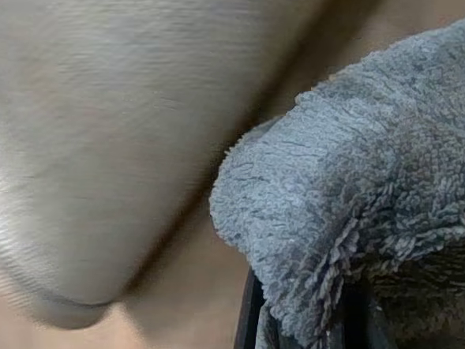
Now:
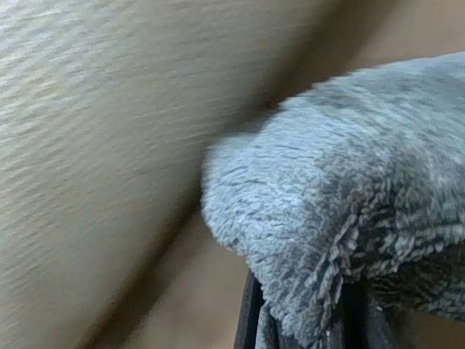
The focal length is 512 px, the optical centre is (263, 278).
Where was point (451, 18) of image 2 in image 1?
out of view
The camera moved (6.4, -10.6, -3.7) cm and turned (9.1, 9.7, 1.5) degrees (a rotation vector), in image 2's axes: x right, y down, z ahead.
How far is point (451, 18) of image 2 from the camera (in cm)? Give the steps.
Same point in image 1: out of view, so can't triangulate
Depth ≈ 18.1 cm
